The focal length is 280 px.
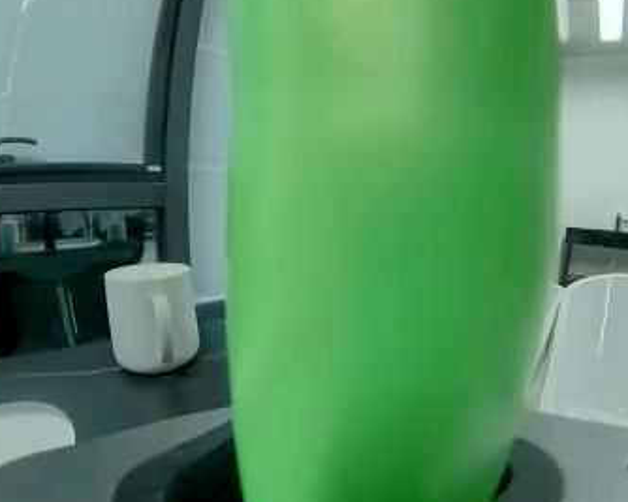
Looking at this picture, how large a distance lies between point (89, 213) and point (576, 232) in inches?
129.20

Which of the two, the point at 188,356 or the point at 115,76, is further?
the point at 115,76

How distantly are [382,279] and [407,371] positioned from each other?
2.0cm

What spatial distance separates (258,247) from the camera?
0.058 metres

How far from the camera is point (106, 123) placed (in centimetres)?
63.0

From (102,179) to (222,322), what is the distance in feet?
1.783

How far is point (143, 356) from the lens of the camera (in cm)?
22.5

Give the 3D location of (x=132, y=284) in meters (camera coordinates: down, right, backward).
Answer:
(0.028, -0.153, -0.219)

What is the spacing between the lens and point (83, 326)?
26.61 inches

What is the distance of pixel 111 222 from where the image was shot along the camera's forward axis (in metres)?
0.688

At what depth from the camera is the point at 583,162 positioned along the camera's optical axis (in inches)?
82.94

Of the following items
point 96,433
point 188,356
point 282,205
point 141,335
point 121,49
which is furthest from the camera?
point 121,49

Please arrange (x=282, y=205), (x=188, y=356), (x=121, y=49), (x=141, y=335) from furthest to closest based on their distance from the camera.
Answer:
(x=121, y=49) > (x=188, y=356) > (x=141, y=335) > (x=282, y=205)

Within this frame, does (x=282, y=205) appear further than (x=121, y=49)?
No

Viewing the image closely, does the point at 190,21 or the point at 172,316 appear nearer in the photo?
the point at 172,316

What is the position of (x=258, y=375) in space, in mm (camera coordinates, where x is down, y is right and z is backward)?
(27, -12, -59)

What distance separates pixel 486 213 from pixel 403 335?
3.0 cm

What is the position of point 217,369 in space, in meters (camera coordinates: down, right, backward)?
(0.113, -0.094, -0.254)

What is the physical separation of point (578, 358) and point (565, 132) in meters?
2.888

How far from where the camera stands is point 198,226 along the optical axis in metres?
0.851

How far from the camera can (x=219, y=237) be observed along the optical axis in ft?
2.950

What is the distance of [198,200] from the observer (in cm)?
84.0

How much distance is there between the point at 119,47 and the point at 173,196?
0.457 m
